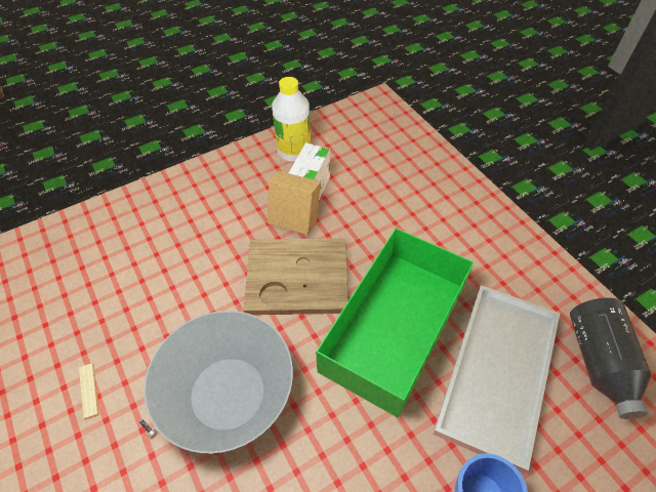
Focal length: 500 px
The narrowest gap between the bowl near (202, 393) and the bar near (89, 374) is 9.1 centimeters.
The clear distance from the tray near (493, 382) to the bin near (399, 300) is 2.1 centimeters.
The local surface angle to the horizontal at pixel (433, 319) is 0 deg.
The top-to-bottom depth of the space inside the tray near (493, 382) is 1.2 centimeters.
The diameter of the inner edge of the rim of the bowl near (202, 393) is 17.2 centimeters.
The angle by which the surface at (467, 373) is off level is 0 deg.
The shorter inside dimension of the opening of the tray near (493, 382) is 10.1 centimeters.
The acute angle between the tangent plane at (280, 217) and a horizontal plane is 70 deg.
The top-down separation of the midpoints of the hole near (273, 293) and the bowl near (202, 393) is 15.0 centimeters.
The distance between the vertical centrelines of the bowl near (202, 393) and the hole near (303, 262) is 21.5 centimeters.
